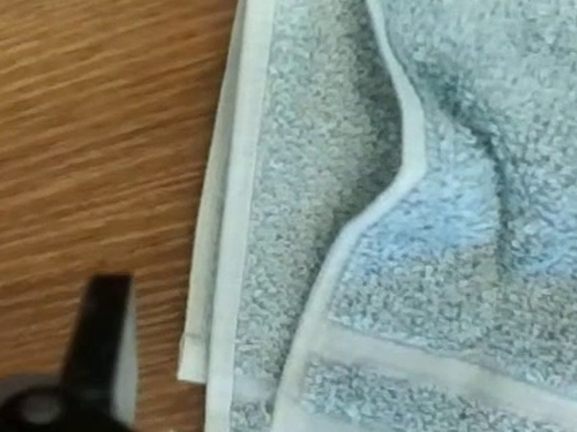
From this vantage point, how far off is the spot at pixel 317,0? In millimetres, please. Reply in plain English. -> From the look of it, the spot at pixel 317,0 is 252 millimetres from the camera.
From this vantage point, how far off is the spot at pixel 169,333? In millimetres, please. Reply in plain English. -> From the look of it, the spot at pixel 169,333 is 286 millimetres from the camera.
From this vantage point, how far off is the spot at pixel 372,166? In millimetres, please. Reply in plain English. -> From the look of it, the spot at pixel 372,166 is 263 millimetres from the camera.
